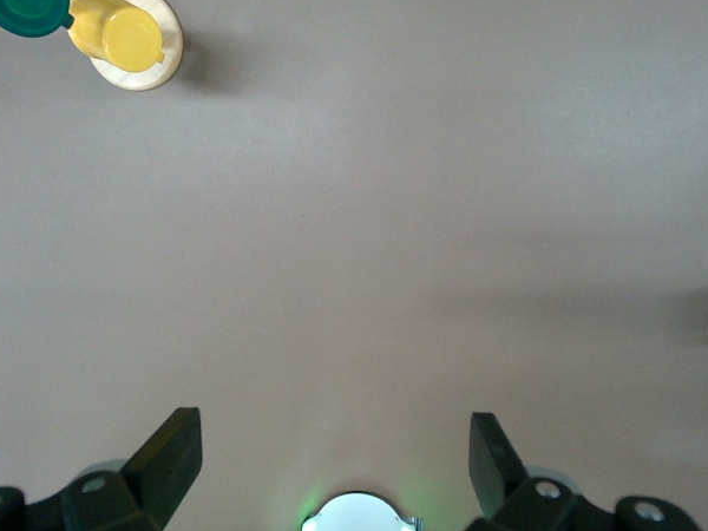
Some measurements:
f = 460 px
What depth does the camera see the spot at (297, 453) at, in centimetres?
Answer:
About 74.9 cm
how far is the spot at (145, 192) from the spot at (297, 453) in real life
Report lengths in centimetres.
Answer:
About 47.2 cm
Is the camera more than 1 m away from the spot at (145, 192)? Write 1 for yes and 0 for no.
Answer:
0
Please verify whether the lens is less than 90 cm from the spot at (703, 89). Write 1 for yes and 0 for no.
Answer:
1
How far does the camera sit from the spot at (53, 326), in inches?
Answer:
About 28.8 in
